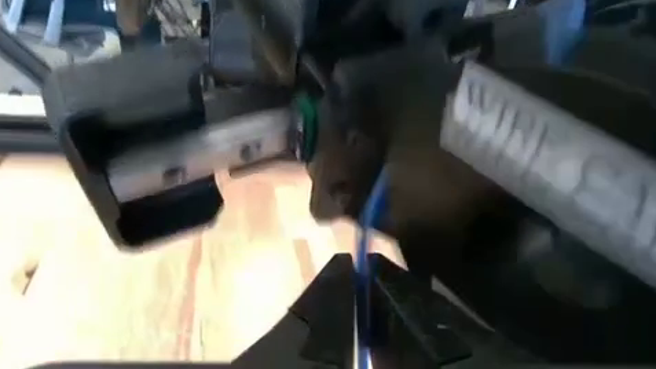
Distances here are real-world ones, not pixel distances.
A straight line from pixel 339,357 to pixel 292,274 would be 34.2 cm long.
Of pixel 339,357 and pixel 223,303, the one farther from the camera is pixel 223,303.
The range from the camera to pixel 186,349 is 31.1 cm.
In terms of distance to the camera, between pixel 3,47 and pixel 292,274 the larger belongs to pixel 3,47.
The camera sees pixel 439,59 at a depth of 10.9 cm.
